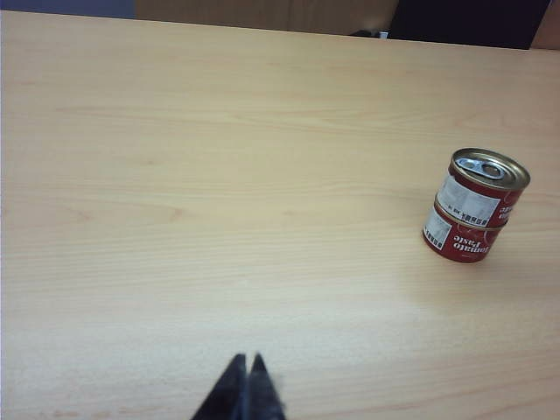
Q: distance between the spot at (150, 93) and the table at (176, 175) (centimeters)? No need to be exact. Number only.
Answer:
20
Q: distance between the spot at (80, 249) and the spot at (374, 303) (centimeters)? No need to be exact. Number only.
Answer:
21
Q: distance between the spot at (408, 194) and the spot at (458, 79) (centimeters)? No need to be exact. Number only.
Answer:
43
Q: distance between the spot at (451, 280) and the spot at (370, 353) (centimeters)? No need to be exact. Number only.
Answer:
10
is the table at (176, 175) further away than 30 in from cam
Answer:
Nope.
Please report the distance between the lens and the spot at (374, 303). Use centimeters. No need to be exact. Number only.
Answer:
27
